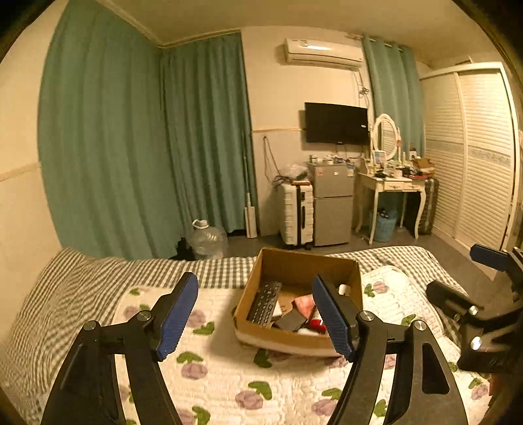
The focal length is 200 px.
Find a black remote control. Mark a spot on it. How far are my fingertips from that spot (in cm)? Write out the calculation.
Where the fingertips would meet: pixel (253, 276), depth ≈ 13.1 cm
Black remote control: pixel (265, 302), depth ≈ 39.1 cm
Forward = object depth - fingertip depth = 39.1 - 13.1 = 26.0 cm
Right of the fingertips ≈ 2.5 cm
Down from the fingertips ≈ 12.8 cm
Distance = √(forward² + right² + down²) = √(26.0² + 2.5² + 12.8²) = 29.1 cm
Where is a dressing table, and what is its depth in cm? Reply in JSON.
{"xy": [392, 186], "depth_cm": 157.6}
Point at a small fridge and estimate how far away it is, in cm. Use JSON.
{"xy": [332, 203], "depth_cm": 175.6}
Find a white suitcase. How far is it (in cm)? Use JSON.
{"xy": [296, 214], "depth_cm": 177.9}
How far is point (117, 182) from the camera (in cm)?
113.7
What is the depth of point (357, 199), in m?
2.017
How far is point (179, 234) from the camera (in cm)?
216.9
